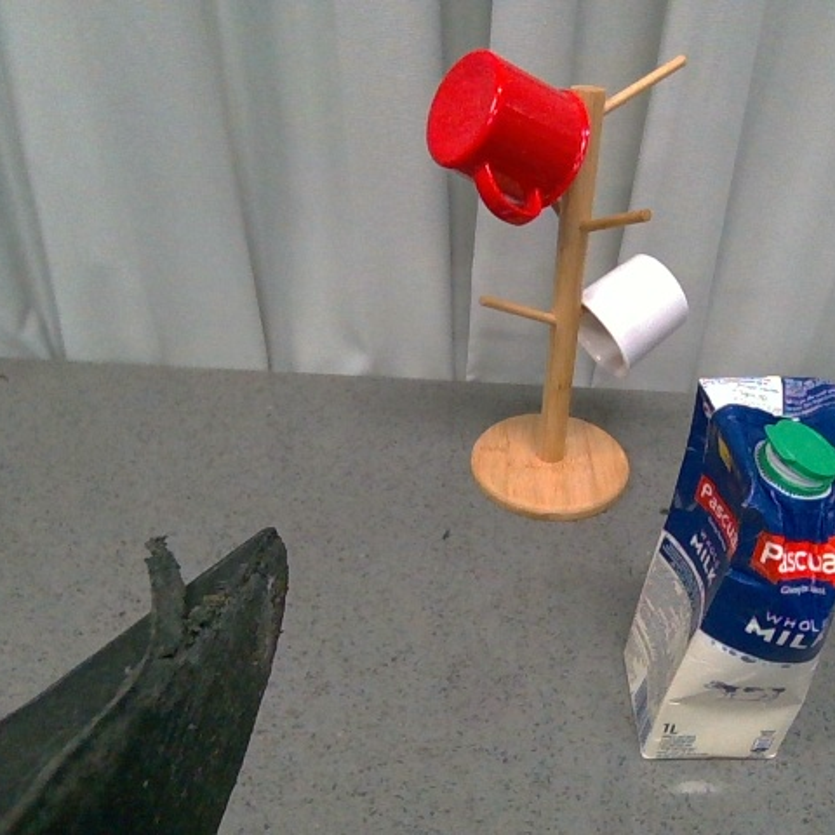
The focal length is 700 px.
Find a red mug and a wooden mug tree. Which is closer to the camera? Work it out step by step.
Red mug: pixel (505, 129), depth ≈ 37.2 cm
Wooden mug tree: pixel (548, 465), depth ≈ 57.1 cm
Depths: 37.2 < 57.1
Closer to the camera: red mug
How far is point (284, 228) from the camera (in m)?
0.626
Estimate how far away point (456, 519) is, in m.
0.528
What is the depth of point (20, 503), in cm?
51.1
